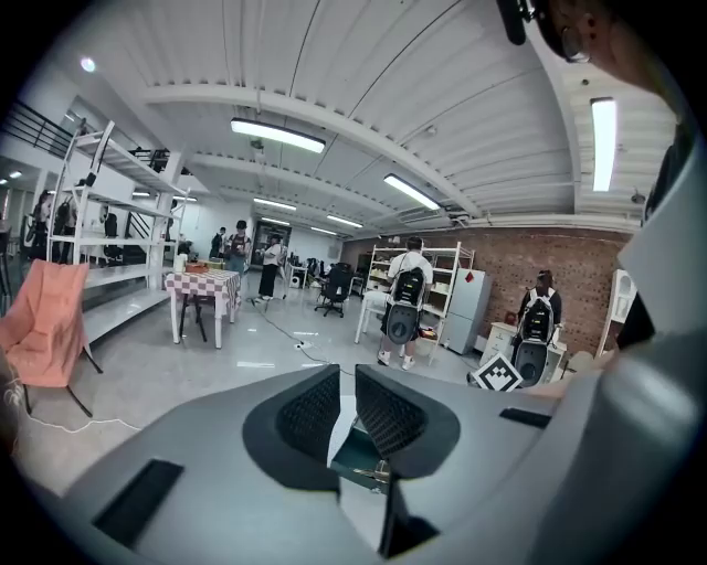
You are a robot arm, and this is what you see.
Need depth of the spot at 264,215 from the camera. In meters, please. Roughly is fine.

4.83 m.

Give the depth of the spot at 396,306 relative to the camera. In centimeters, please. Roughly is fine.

181 cm.

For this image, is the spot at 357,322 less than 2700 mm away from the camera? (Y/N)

N.

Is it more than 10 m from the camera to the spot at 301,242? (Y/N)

N.

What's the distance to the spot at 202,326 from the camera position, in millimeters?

1475 mm.

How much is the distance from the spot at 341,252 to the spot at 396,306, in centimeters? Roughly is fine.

399 cm.

